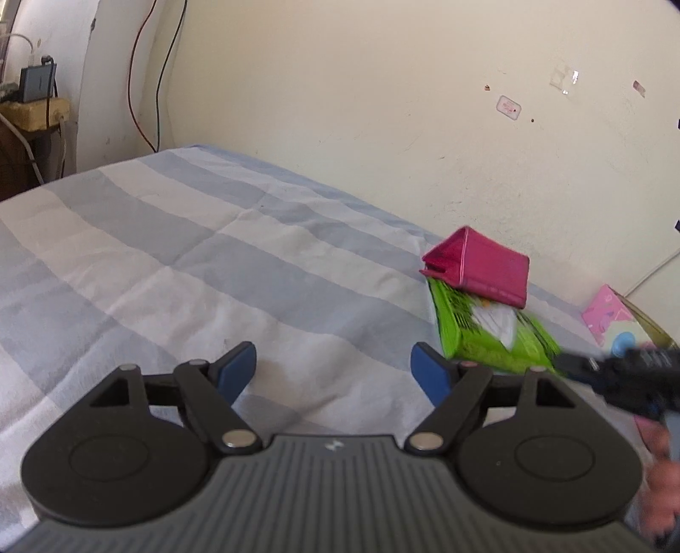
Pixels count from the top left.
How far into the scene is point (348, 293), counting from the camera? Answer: 9.1 inches
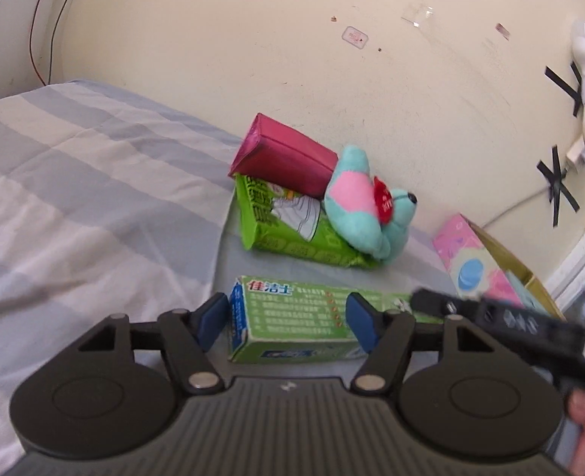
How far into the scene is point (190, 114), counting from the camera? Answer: 14.8 inches
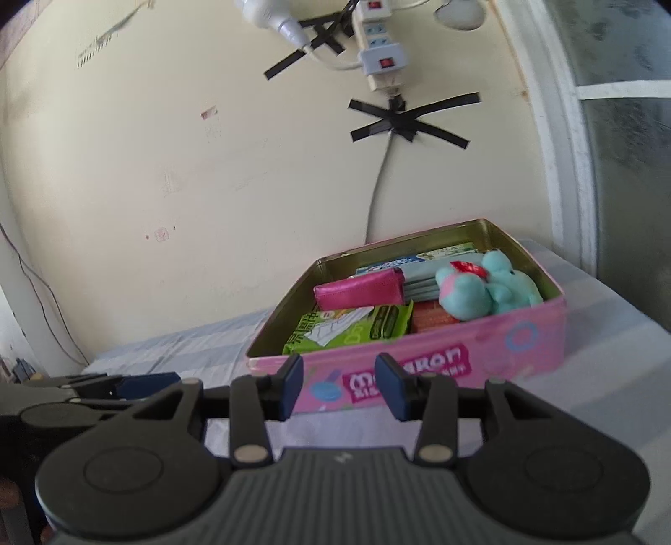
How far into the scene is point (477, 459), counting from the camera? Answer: 2.1 inches
